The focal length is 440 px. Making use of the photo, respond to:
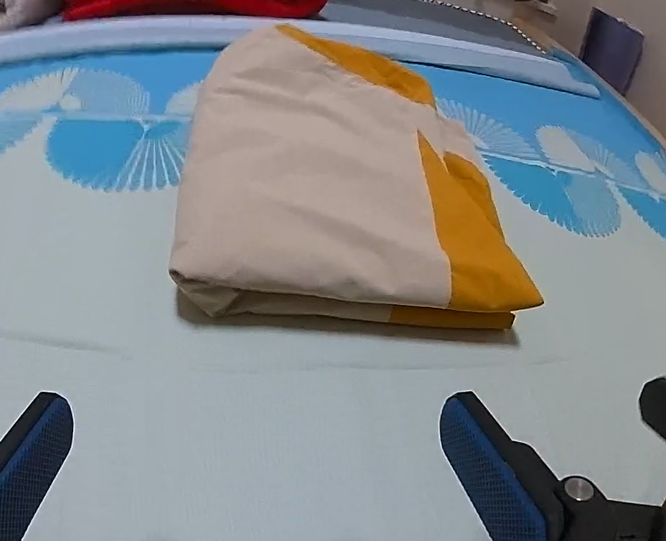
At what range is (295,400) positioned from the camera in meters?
0.28

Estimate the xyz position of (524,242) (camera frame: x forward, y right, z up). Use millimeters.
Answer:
(459, 214, 29)

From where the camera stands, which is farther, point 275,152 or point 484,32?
point 484,32

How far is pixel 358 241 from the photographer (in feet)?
0.99

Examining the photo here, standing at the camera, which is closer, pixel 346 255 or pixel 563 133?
pixel 346 255

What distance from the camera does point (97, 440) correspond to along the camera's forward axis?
9.08 inches

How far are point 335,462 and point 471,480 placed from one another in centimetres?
17.5

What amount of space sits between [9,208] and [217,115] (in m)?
0.22

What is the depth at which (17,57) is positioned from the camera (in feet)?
1.73

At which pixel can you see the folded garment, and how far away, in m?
(309, 196), 0.317 m

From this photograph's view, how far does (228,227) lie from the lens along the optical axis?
0.29 meters

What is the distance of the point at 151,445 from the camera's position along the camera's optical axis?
0.24 m

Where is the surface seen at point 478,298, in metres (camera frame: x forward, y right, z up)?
(0.306, 0.104, -0.019)

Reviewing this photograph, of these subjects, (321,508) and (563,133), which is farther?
(563,133)

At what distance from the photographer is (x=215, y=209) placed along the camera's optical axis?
0.966ft

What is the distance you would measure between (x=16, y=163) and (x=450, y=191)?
0.44 metres

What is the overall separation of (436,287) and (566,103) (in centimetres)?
83.2

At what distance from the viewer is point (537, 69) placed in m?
0.92
